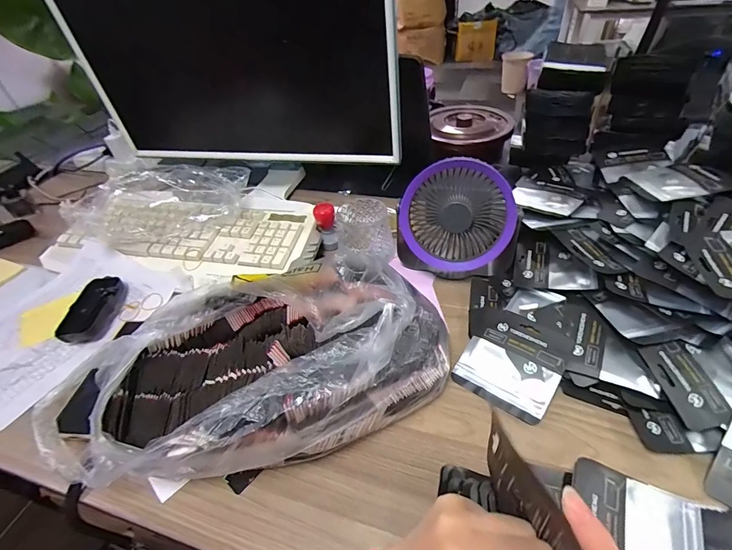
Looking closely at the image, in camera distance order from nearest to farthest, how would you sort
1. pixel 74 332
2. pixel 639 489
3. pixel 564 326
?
pixel 639 489
pixel 564 326
pixel 74 332

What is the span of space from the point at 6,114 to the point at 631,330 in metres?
1.728

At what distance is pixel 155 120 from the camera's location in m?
0.933

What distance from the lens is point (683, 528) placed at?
0.927 feet

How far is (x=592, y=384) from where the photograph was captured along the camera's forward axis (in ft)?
1.258

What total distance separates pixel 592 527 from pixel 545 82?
0.660m

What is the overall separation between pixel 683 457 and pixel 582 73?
1.822ft

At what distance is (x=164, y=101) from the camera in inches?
37.25

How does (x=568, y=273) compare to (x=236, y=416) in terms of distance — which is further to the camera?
(x=568, y=273)

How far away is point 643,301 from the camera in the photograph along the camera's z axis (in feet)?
1.281

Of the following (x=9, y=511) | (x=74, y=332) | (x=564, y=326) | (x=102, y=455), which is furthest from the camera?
(x=9, y=511)

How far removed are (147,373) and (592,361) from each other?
0.483m

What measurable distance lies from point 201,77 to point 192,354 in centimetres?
109.3

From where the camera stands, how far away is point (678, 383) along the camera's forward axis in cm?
35.1

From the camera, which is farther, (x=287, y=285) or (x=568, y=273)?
(x=568, y=273)

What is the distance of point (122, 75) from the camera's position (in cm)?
77.2

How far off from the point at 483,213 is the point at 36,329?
69.7cm

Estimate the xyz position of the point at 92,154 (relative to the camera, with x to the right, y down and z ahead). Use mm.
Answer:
(-714, -314, 991)

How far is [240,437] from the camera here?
30.4 cm

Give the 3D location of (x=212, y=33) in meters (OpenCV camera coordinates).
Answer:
(-0.451, -0.714, 1.113)

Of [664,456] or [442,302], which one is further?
[442,302]

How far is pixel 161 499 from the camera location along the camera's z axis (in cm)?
36.1

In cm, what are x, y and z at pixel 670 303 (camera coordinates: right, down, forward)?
(33.2, 3.2, 38.5)
